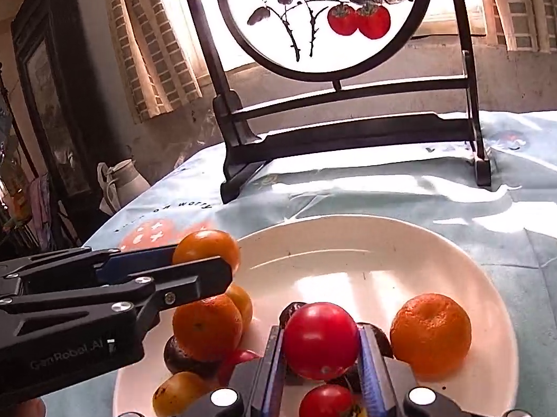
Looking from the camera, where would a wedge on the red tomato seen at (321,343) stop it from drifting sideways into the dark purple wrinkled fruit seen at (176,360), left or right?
left
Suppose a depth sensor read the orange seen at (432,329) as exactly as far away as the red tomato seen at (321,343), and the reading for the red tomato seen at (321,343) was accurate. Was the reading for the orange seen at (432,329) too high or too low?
too low
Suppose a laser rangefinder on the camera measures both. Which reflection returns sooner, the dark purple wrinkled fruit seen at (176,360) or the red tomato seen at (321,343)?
the red tomato
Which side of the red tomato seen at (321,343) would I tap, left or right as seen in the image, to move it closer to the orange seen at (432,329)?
left
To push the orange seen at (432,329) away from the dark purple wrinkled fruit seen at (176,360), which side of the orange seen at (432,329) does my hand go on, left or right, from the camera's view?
left
